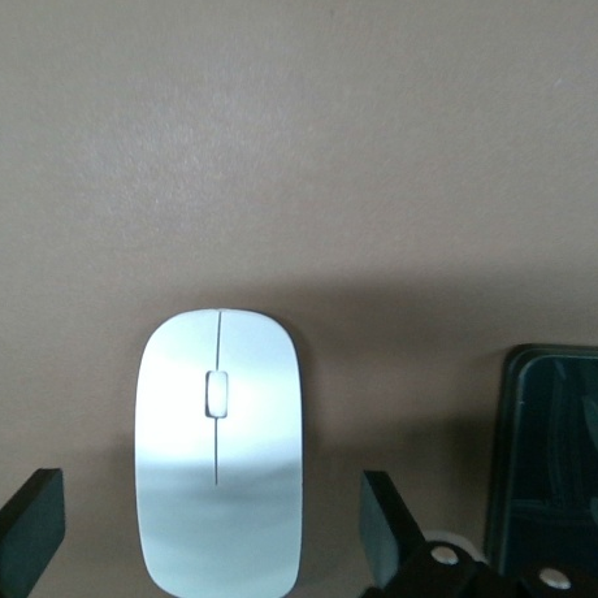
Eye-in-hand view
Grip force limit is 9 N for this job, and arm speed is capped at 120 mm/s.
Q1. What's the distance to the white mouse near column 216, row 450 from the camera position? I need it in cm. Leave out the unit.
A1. 16.7

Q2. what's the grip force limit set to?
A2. 9 N

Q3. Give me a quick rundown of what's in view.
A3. A white computer mouse with a scroll wheel sits on a plain brownish surface. A glossy dark object with a rounded corner is partly in view at the right edge. Dark gripper fingers show along the bottom, and soft shadows fall across the surface.

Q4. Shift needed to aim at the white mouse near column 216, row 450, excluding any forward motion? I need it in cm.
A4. 0.1 to the right, 0.9 up

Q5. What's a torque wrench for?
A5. It tightens a bolt or nut to a set torque so it isn't left too loose or overtightened.

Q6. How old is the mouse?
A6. Can't tell its age from a photo.

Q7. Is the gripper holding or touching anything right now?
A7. No, the gripper looks empty and its fingers aren't touching anything.

